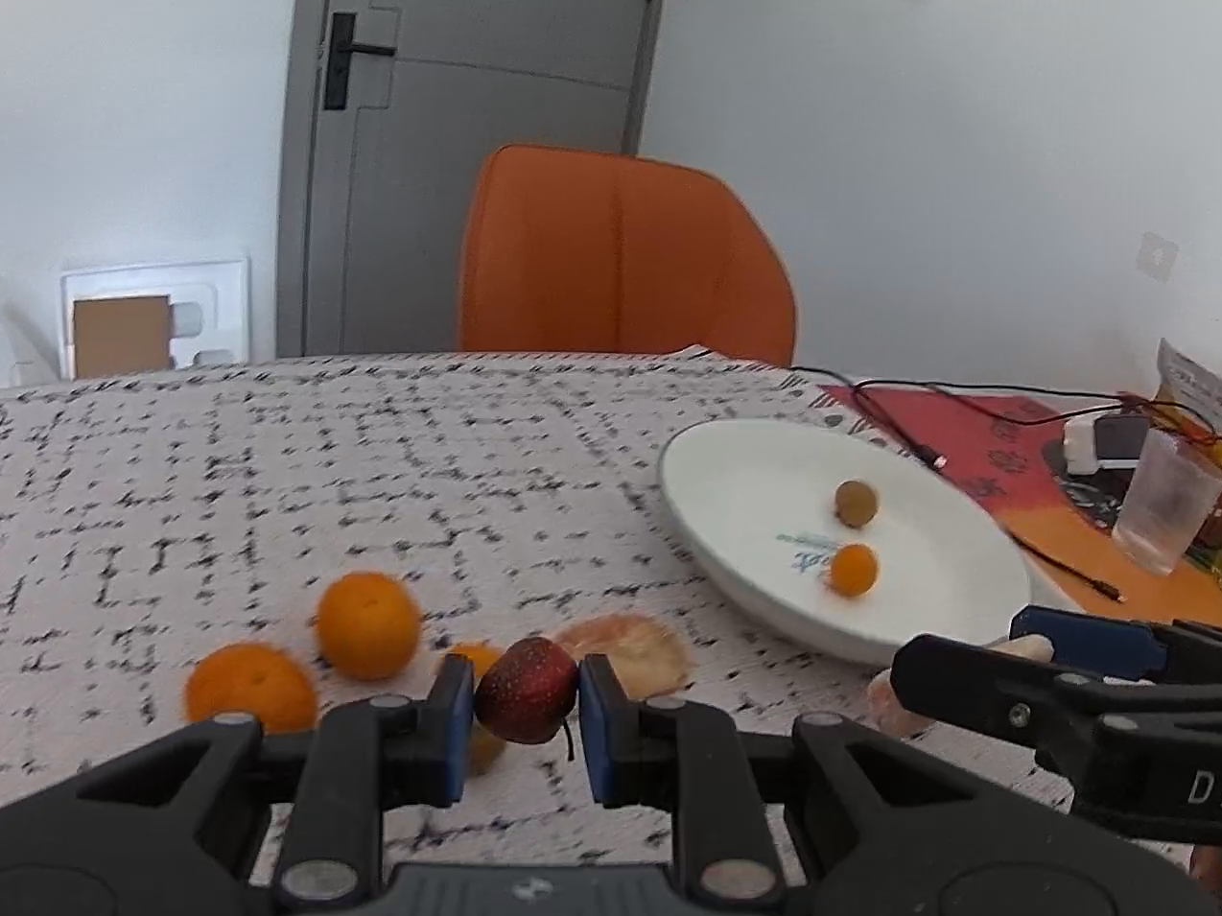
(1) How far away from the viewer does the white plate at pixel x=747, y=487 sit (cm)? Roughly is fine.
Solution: 38 cm
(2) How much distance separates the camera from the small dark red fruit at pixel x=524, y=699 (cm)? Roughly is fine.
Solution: 13 cm
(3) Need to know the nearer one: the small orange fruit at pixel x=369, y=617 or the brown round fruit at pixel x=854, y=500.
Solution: the small orange fruit
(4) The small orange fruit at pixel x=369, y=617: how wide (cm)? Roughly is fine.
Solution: 4 cm
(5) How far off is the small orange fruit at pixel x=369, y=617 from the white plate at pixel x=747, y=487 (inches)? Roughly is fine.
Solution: 9 in
